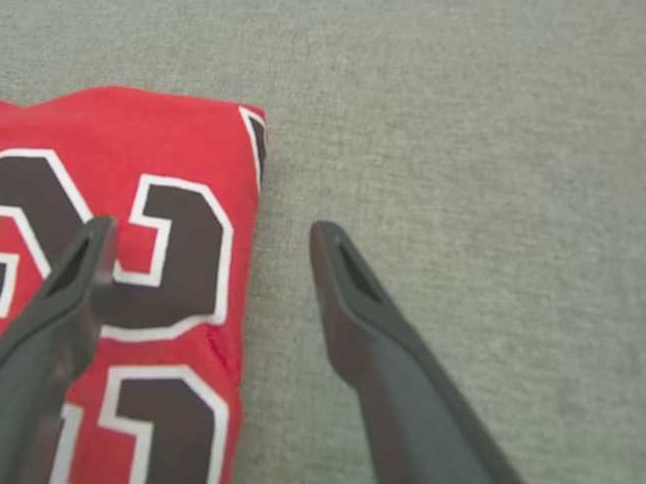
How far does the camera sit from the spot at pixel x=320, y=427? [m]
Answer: 0.117 meters.
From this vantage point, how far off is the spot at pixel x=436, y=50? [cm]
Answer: 19.4 centimeters.
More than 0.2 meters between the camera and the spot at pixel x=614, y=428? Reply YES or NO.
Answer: NO.
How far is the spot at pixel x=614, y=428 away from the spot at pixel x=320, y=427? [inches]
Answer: 2.5 inches.
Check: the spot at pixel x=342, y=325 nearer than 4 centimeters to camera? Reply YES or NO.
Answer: NO.
